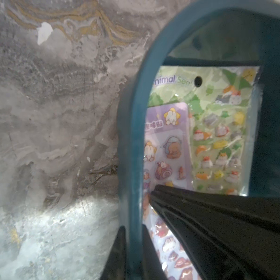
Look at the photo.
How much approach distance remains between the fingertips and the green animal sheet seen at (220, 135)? I'd say 6.2 cm.
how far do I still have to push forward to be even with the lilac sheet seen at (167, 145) 4.9 cm in the pointing direction.
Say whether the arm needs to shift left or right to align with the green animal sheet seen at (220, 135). Right, as far as I can tell.
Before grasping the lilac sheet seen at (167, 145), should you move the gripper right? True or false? true
